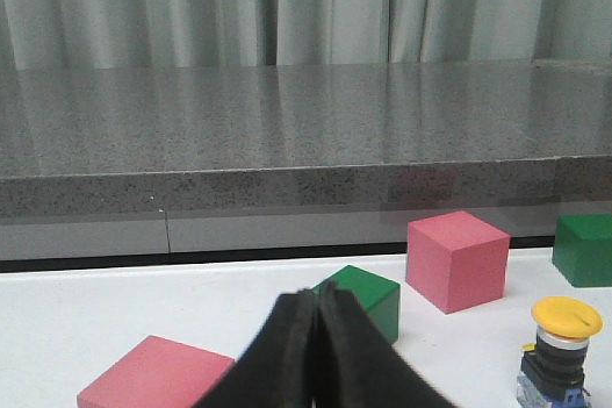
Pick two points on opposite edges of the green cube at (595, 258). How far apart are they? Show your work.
Physical size ≈ 6.7 cm
Opposite edges: (595, 214), (595, 286)
Size in pixels = 286 − 214 = 72 px
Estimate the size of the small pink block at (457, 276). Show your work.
Physical size ≈ 8.7 cm
Opposite edges: (456, 311), (459, 212)
Size in pixels = √((459 − 456)² + (311 − 212)²) = 99 px
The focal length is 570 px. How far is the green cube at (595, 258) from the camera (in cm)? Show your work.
Distance = focal length × physical size / size in pixels = 570 × 6.7 / 72 = 53.0 cm
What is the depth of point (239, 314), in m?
0.477
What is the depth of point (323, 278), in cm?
52.7
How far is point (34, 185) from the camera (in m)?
0.514
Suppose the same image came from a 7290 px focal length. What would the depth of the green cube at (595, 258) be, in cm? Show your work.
Distance = focal length × physical size / size in pixels = 7290 × 6.7 / 72 = 678.4 cm
